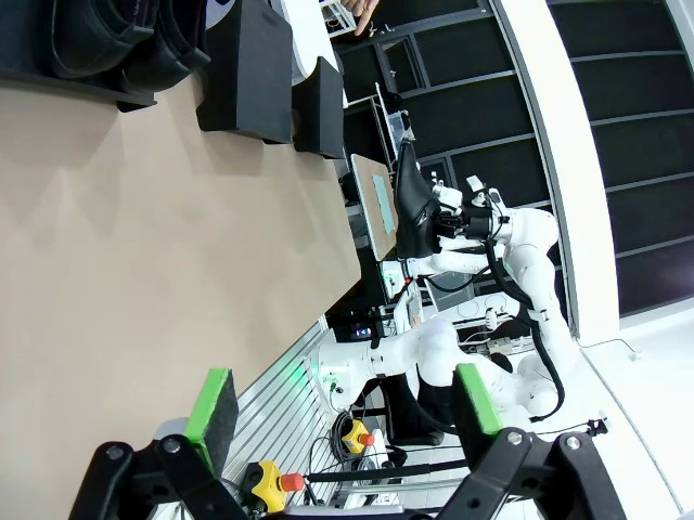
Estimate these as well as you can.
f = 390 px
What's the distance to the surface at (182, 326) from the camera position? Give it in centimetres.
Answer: 43
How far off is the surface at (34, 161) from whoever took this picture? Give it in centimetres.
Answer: 26
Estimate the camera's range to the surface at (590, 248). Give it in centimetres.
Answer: 389
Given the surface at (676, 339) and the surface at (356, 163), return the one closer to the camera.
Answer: surface at (356, 163)
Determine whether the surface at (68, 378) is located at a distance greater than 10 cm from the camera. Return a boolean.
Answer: True
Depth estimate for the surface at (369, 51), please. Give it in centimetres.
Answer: 445
